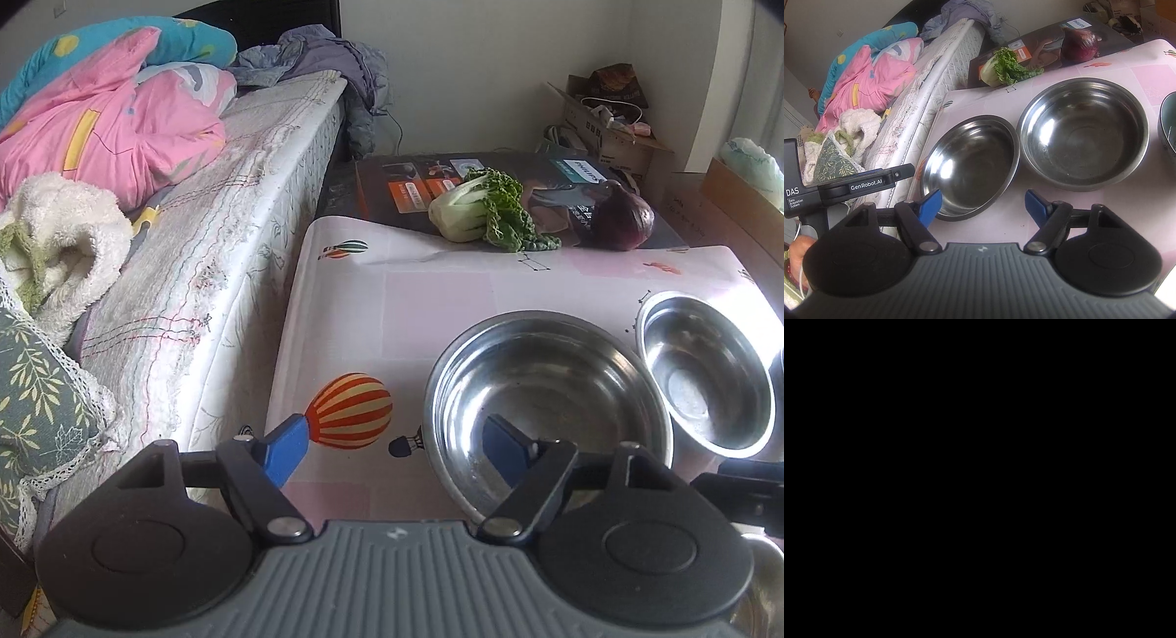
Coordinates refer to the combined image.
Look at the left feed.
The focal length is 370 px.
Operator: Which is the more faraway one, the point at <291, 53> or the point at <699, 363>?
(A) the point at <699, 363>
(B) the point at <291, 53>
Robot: (B)
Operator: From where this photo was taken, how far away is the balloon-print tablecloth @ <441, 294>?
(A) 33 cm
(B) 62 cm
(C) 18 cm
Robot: (A)
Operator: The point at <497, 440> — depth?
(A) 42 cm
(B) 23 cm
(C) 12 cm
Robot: (C)
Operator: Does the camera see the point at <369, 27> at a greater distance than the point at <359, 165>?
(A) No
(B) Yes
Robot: (B)
